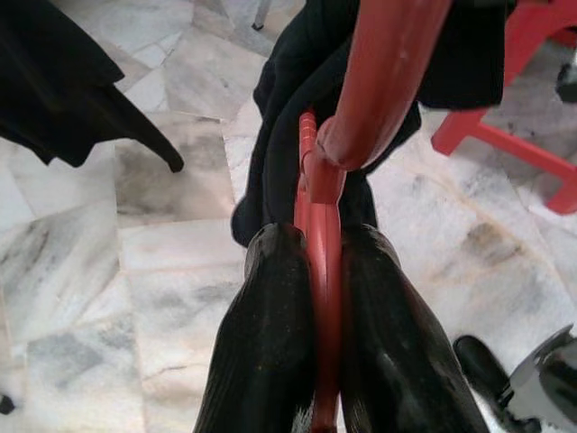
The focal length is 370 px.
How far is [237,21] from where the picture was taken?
3.697 feet

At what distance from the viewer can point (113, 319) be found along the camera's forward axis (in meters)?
0.851

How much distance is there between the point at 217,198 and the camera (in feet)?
3.023

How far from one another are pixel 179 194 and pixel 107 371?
0.439 metres

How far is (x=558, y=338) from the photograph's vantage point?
449mm

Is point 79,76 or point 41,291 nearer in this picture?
point 79,76

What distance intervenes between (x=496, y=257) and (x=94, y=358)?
92.0 cm

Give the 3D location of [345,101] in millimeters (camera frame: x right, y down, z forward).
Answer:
(9, -19, 61)

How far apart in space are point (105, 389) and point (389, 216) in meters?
0.744

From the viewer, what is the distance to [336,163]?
0.066 metres

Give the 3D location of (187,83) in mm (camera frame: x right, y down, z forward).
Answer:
(-306, -390, 1066)

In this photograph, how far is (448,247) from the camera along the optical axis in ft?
2.696

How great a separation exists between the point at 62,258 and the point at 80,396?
336 millimetres

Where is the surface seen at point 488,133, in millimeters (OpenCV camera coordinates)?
(406, -175, 759)

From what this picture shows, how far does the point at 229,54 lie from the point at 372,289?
1.151 meters

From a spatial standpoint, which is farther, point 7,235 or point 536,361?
point 7,235

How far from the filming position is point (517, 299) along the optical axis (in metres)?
0.753

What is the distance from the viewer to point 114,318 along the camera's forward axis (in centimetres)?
85.1

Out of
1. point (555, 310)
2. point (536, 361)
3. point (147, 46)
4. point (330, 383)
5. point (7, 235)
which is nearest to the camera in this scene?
point (330, 383)

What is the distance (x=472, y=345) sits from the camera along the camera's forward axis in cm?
72.5

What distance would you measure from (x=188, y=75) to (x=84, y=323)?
0.727 m

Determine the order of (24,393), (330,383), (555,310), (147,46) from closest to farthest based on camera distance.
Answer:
(330,383) → (555,310) → (24,393) → (147,46)

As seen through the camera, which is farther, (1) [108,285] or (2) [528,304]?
(1) [108,285]
